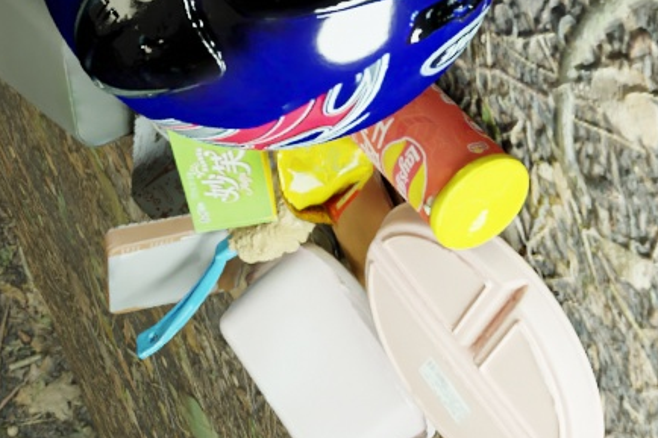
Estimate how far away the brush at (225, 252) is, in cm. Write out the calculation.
Edges: (136, 352), (311, 221)
Actual span across the view ≈ 19.0 cm
Span in pixels = √((311 − 136)² + (352 − 221)²) = 219 px
Focal length ≈ 1390 px
Distance from the camera = focal length × actual span / span in pixels = 1390 × 19.0 / 219 = 120.6 cm
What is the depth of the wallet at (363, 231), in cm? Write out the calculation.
Edges: (382, 177), (345, 261)
Actual span across the view ≈ 7.3 cm
Span in pixels = √((382 − 345)² + (261 − 177)²) = 92 px
Distance from the camera = focal length × actual span / span in pixels = 1390 × 7.3 / 92 = 110.3 cm
